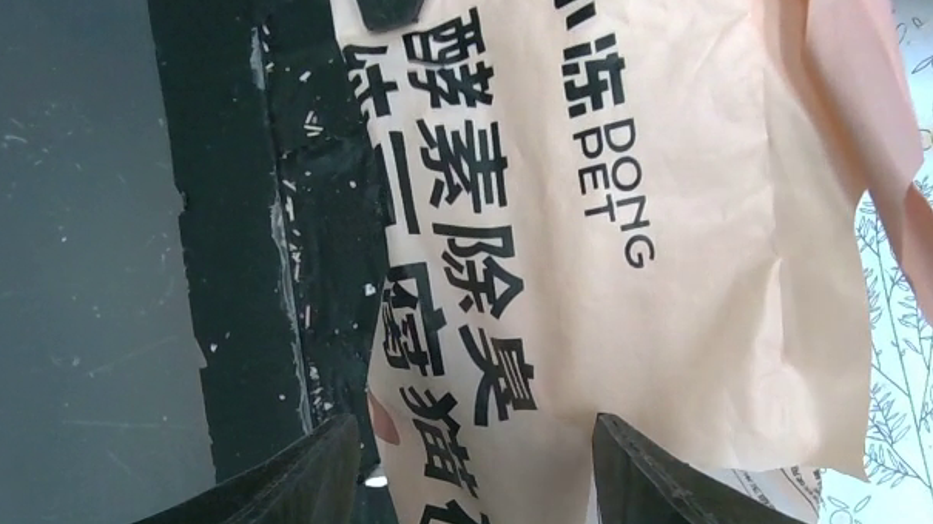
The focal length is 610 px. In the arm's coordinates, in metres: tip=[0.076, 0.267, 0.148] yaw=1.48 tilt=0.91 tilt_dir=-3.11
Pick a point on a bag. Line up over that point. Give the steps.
Bag: pixel (628, 161)
Going straight down, the gripper lands at: (522, 401)
Error right in the picture ≈ 0.036 m
Error up in the picture ≈ 0.064 m
Picture right, in the arm's axes = (cos(yaw), sin(yaw)) = (cos(1.48), sin(1.48)) = (0.091, 0.996)
Picture up, in the arm's axes = (-sin(yaw), cos(yaw)) = (-0.996, 0.091)
Move = error right × picture right + error up × picture up = 0.036 × (0.091, 0.996) + 0.064 × (-0.996, 0.091) = (-0.060, 0.042) m
Target = tip + move = (0.076, 0.267) + (-0.060, 0.042) = (0.016, 0.309) m
Distance to move = √((-0.060)² + 0.042²) = 0.073 m
Lined up before the move (within 0.02 m)? 0.073 ≥ 0.02, so no
